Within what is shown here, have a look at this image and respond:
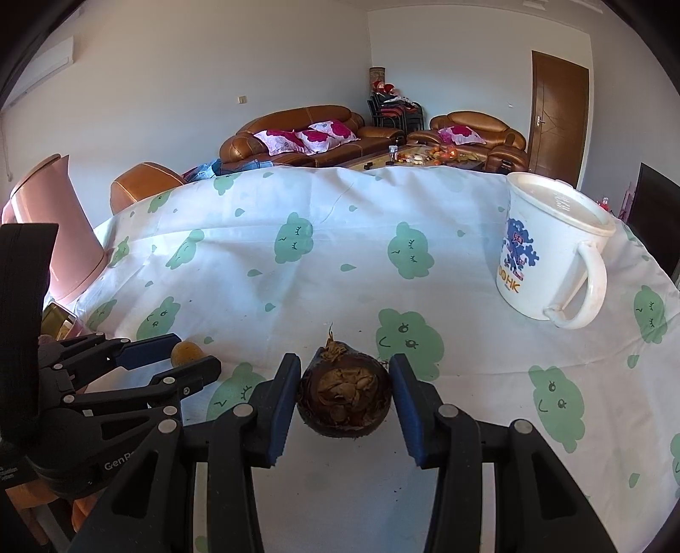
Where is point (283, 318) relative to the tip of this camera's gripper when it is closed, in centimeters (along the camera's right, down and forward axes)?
(-4.5, -1.7, 6.1)

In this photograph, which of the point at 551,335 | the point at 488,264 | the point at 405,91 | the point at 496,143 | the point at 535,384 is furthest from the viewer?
the point at 405,91

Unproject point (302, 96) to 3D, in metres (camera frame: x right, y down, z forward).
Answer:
(-0.509, -2.453, 2.553)

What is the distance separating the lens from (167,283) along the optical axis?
9.53 inches

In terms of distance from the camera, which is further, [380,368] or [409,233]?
[409,233]

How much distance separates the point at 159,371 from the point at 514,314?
28.4 centimetres

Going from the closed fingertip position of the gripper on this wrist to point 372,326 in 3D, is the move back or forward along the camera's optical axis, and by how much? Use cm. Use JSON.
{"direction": "forward", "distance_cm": 5.1}

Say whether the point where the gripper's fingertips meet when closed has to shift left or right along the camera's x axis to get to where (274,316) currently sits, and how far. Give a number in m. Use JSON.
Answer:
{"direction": "left", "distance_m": 0.053}

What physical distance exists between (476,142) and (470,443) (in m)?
3.36

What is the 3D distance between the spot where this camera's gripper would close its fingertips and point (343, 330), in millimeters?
52

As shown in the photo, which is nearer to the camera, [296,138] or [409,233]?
[409,233]

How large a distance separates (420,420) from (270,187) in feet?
0.96

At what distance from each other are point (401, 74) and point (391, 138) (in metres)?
1.59

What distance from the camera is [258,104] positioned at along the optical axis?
2.21 meters

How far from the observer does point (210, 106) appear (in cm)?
183.7

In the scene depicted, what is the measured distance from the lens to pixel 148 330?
0.618 feet

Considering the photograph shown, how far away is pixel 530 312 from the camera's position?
16.9 cm

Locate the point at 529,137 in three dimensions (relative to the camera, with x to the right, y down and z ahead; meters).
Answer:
(2.601, -2.176, 2.455)

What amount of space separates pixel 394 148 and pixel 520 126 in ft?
8.58

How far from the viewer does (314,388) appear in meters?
0.10

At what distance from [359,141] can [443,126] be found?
127.9cm

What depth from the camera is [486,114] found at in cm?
262.2

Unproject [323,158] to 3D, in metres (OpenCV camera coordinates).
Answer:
(-0.178, -1.203, 2.106)

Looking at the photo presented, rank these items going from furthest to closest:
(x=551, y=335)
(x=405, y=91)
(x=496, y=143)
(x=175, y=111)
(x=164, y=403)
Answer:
1. (x=405, y=91)
2. (x=496, y=143)
3. (x=175, y=111)
4. (x=551, y=335)
5. (x=164, y=403)

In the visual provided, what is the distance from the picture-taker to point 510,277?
0.18 meters

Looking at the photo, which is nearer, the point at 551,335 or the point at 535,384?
the point at 535,384

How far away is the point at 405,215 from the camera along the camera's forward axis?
25.2 cm
